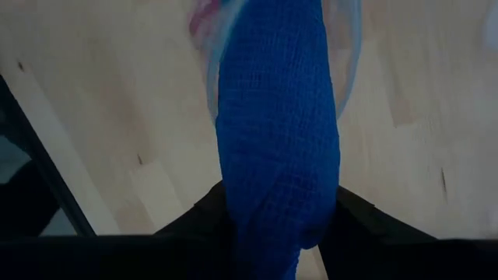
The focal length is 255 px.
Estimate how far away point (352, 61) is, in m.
0.260
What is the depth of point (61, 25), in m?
0.249
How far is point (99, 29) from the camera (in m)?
0.250
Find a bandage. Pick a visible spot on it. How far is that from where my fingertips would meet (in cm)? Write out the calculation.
Where the fingertips would meet: pixel (276, 184), depth ≈ 10.9 cm
Bandage: pixel (281, 133), depth ≈ 6.7 cm
Ahead = object depth - fingertip depth = 6.7 - 10.9 = -4.2 cm
Right of the fingertips ≈ -0.3 cm
Down from the fingertips ≈ -2.1 cm
Straight-line distance = √(ahead² + right² + down²) = √((-4.2)² + (-0.3)² + (-2.1)²) = 4.7 cm
